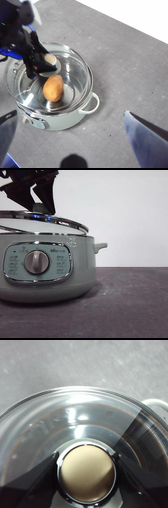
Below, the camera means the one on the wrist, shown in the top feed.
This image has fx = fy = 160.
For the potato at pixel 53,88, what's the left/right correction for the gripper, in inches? Left by 2.2 inches
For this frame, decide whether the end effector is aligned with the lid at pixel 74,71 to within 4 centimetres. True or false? False
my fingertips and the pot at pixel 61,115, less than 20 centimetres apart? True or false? False
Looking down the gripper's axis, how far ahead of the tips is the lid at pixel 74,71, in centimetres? 41.2 centimetres
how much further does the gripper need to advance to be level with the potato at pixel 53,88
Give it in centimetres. 34.2 centimetres
